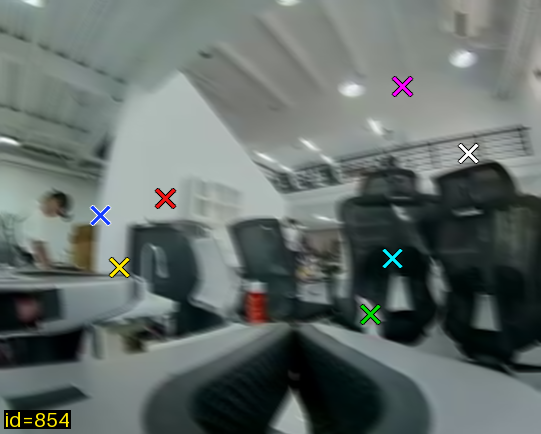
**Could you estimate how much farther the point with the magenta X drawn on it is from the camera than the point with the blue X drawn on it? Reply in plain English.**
The gap is 2.91 m.

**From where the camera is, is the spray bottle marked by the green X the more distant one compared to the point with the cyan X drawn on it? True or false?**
false

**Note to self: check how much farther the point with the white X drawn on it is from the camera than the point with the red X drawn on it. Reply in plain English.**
The point with the white X drawn on it is farther by 0.93 m.

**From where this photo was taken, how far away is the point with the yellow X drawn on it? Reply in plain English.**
Maybe 1.87 m.

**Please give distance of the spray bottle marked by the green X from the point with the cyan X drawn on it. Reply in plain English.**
Around 0.66 m, point to point.

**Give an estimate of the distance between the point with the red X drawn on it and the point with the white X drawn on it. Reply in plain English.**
The distance is about 5.81 m.

